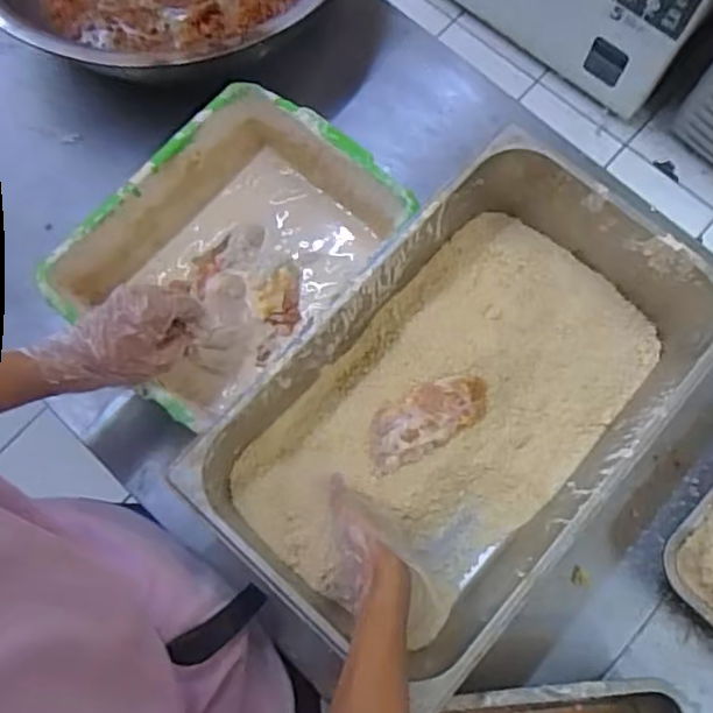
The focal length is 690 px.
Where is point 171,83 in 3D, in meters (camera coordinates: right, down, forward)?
(-0.242, -0.358, 0.903)

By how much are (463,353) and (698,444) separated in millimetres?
295

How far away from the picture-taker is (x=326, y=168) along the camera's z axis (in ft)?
2.71

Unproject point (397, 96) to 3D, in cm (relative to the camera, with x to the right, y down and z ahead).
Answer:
(5.7, -35.7, 94.2)

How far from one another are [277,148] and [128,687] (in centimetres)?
65.6

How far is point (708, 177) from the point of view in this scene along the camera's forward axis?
6.363 feet

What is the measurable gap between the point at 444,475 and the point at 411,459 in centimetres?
4.2

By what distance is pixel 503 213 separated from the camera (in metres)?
0.87

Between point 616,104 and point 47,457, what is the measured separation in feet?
6.01

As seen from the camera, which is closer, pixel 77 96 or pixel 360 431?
pixel 360 431

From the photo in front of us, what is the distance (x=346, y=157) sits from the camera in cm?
79.3

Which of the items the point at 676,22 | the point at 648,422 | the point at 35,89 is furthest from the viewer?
the point at 676,22

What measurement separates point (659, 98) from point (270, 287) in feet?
5.09

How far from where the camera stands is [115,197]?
0.75 m

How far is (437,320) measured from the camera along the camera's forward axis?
822mm

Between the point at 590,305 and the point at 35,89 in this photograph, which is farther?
the point at 35,89

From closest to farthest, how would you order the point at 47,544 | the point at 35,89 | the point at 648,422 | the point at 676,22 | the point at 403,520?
the point at 47,544 → the point at 648,422 → the point at 403,520 → the point at 35,89 → the point at 676,22

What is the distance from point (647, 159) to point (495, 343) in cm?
148.5

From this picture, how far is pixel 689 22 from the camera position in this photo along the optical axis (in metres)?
1.61

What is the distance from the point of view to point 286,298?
81.4 centimetres

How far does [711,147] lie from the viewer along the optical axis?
1882 millimetres

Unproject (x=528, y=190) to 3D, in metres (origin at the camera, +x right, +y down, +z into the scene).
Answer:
(0.203, -0.196, 0.813)
